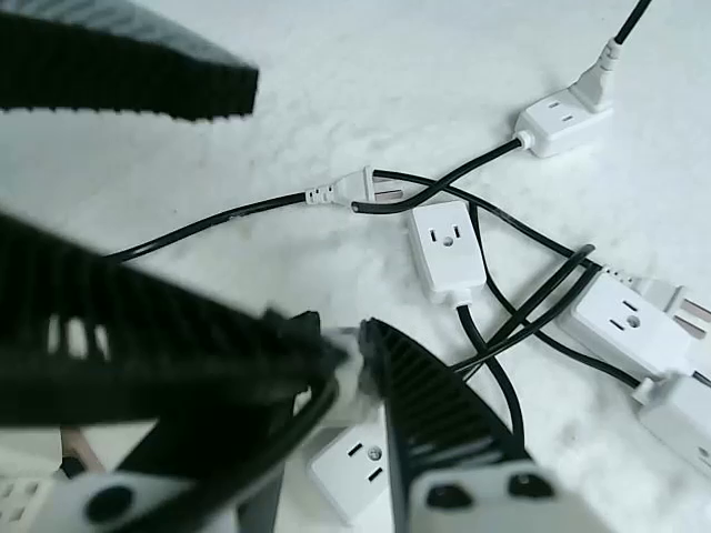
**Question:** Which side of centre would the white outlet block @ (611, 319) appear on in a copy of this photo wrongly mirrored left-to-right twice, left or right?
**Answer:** right

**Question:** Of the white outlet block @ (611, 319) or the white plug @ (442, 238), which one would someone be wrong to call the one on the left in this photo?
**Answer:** the white outlet block

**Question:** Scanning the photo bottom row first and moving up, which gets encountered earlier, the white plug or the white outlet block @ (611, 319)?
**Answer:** the white outlet block

